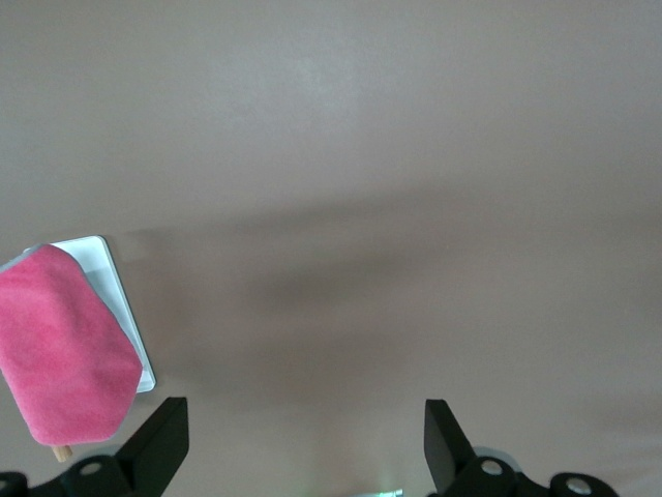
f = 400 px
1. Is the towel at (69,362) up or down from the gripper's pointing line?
The gripper should go down.
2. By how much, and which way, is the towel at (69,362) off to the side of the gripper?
Estimate: 11.3 inches left.
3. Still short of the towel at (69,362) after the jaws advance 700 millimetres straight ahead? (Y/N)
N.
